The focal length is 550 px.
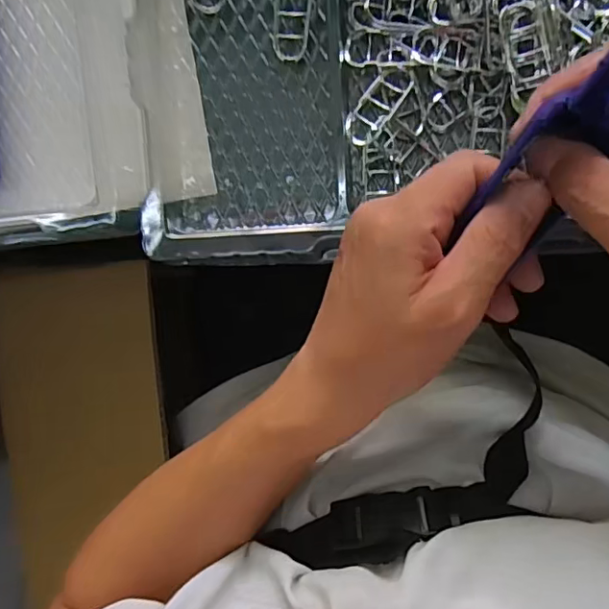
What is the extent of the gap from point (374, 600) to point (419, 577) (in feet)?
0.079

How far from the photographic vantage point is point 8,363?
548mm

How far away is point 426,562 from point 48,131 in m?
0.337

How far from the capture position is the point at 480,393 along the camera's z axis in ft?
1.185

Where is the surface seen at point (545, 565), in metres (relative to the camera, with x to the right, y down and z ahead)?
(0.115, 0.124, 0.250)

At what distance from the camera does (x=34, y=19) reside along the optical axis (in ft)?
1.181

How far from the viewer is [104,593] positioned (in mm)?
320

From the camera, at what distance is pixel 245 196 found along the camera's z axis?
343mm

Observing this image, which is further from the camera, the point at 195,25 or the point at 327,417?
the point at 195,25

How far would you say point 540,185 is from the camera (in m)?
0.220

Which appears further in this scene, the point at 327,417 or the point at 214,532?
the point at 214,532

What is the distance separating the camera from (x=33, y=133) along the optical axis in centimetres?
36.3

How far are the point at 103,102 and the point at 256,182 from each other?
0.339ft

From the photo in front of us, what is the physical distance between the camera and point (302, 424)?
0.258 m

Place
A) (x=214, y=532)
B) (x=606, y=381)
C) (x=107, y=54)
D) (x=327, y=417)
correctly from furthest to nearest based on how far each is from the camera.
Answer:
(x=606, y=381), (x=107, y=54), (x=214, y=532), (x=327, y=417)

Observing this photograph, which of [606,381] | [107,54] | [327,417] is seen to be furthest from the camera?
[606,381]

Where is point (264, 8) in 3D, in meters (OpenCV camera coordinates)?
(-0.023, -0.178, 0.335)

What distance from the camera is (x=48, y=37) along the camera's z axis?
35.8 cm

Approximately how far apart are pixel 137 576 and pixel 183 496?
0.059 m

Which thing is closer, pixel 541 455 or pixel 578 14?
pixel 578 14

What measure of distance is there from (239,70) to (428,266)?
0.623 feet

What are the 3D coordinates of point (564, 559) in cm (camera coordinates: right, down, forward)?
(12.3, 12.1, 24.8)

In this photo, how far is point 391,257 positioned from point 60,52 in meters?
0.265
